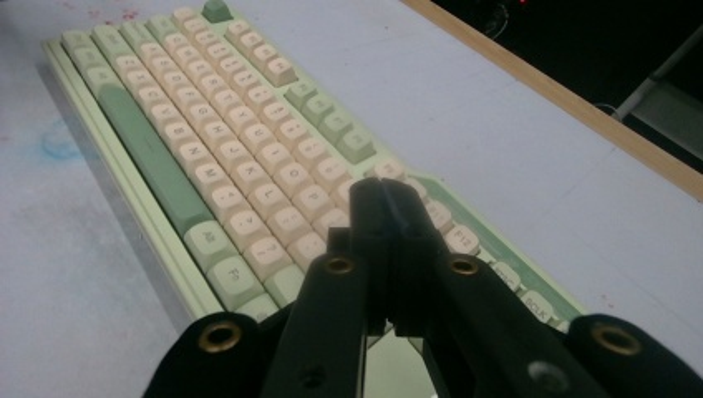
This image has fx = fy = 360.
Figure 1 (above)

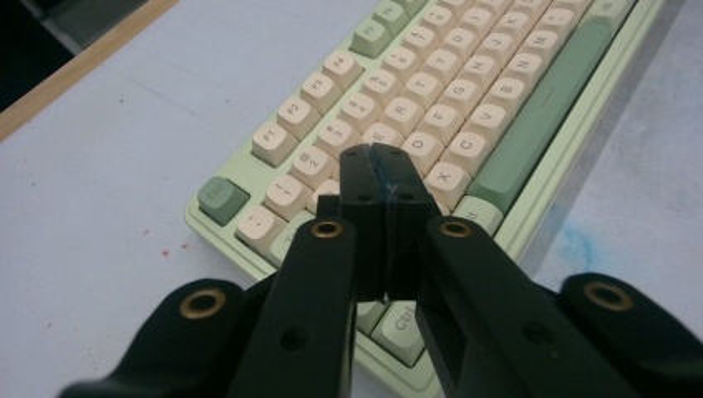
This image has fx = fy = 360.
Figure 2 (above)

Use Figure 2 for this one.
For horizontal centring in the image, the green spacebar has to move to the left.
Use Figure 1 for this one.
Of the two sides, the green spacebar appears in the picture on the left.
